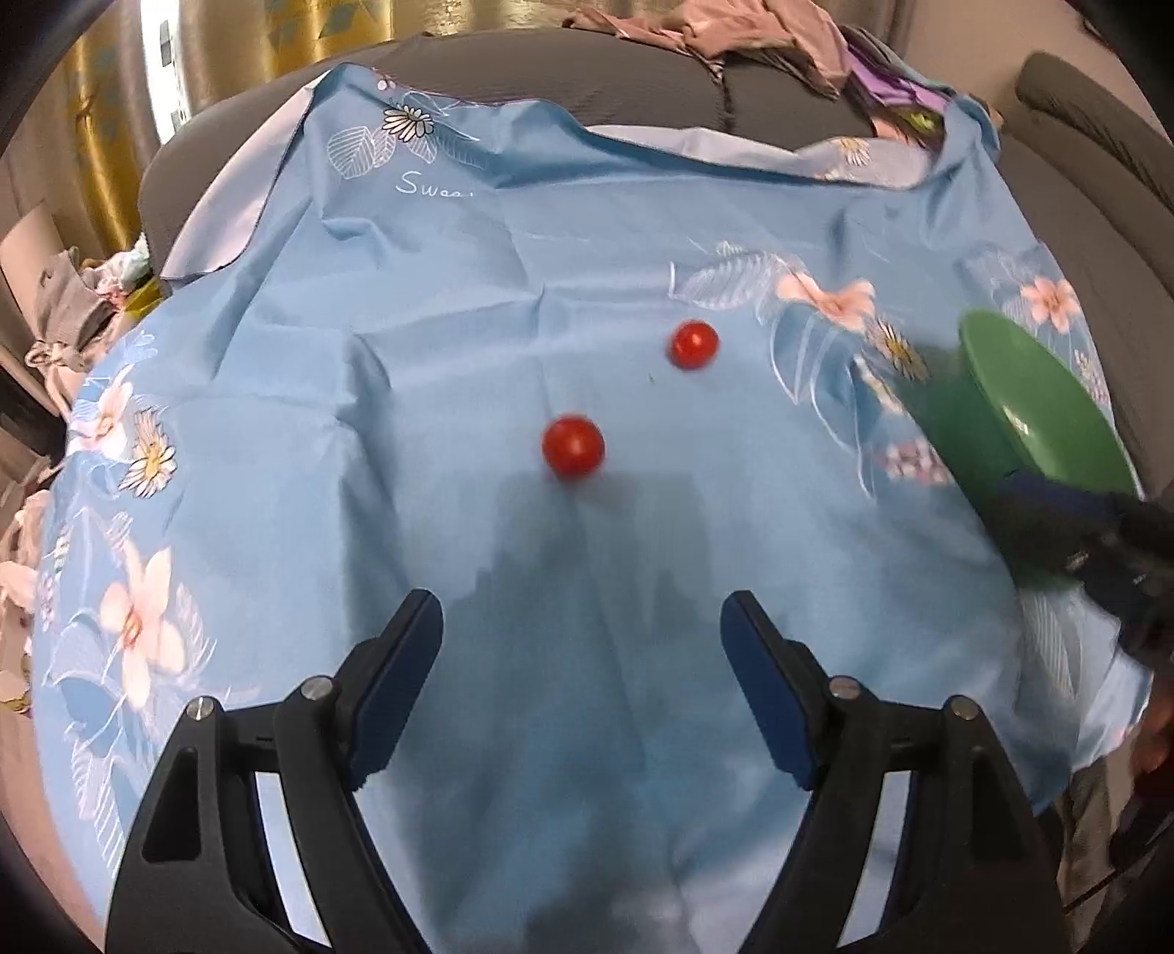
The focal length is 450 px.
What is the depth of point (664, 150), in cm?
41.6
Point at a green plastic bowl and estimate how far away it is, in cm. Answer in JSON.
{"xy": [968, 402], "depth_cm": 16.2}
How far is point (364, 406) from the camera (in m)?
0.20
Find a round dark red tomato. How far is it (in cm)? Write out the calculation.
Position in the image: (572, 442)
Endpoints: (555, 420), (590, 472)
Size in pixels = √((590 - 555)² + (472 - 420)²) = 63 px
Physical size ≈ 2.8 cm
Distance = focal length × physical size / size in pixels = 450 × 2.8 / 63 = 20.0 cm
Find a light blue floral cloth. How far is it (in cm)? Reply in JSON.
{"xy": [315, 435], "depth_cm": 17.6}
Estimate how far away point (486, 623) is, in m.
0.17
